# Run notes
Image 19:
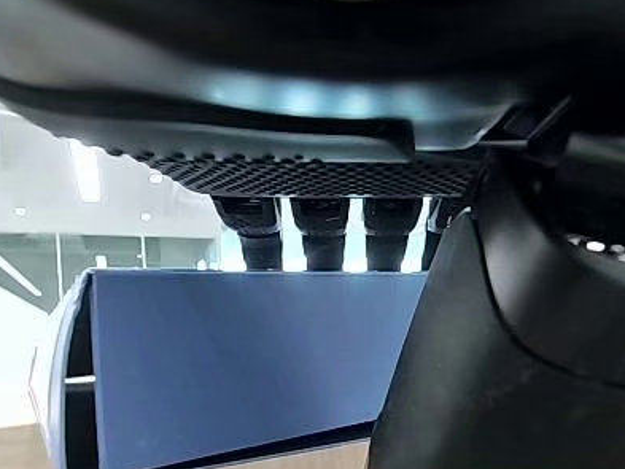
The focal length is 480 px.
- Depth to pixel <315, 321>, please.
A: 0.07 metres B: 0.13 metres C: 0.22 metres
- B
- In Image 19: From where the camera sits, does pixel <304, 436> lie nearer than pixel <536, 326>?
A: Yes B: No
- B
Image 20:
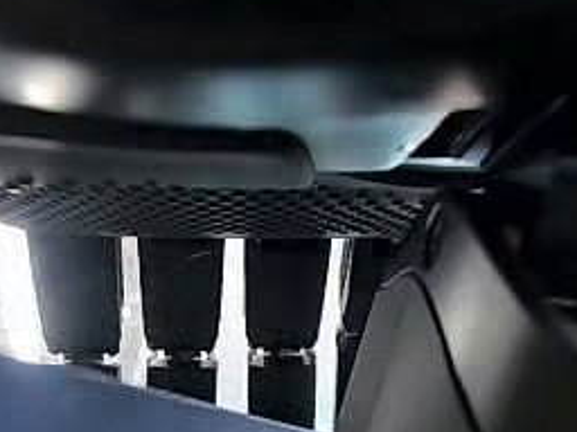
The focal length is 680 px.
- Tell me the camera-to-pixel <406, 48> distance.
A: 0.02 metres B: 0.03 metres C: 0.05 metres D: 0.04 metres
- C
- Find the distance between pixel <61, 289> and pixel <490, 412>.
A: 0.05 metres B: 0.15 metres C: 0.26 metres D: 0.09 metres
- D
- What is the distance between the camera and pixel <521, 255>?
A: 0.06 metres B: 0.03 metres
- A
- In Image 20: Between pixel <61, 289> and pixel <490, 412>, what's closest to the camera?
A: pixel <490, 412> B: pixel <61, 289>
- A
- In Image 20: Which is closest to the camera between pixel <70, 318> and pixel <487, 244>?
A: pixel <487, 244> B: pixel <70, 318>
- A
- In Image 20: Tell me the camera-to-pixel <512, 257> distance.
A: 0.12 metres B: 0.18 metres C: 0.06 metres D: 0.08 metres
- C
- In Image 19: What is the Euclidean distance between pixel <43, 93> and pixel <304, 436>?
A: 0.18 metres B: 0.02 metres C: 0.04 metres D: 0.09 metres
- D
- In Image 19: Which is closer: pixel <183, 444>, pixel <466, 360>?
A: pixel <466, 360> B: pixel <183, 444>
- A
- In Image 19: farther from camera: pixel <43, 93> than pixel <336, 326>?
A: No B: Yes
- A
